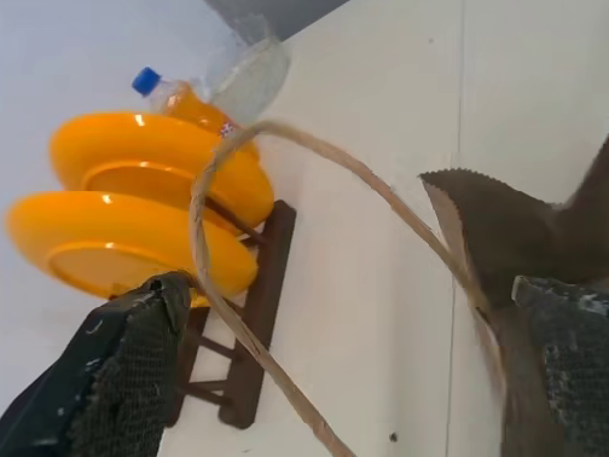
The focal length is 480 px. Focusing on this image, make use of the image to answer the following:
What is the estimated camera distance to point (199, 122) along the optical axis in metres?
0.52

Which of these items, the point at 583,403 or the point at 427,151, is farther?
the point at 427,151

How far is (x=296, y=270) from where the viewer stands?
420 millimetres

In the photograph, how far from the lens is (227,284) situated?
379 millimetres

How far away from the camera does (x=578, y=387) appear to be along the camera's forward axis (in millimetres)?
76

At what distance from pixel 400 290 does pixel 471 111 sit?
0.15 meters

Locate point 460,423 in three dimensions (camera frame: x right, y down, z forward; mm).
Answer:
(86, 108, 256)

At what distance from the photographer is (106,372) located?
0.07 meters

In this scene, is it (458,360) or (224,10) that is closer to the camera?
(458,360)

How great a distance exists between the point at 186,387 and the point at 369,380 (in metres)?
0.13

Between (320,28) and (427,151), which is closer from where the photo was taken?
(427,151)

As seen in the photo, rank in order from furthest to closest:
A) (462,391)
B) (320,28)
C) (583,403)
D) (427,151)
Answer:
(320,28)
(427,151)
(462,391)
(583,403)

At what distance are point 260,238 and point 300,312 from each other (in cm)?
8.1

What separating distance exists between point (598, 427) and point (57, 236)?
0.33 metres

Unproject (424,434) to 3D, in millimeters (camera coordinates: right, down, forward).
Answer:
(68, 118, 266)

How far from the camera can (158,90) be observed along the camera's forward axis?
49.6 cm

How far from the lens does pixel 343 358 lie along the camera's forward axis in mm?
334

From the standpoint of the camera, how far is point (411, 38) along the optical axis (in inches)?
19.22

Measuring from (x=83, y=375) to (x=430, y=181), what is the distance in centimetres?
14.3

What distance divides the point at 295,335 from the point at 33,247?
20.1 cm

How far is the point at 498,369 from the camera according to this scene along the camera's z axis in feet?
0.85

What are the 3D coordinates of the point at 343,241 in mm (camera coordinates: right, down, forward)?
(32, 12, 399)

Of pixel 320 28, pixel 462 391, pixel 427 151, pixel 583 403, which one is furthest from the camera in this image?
pixel 320 28
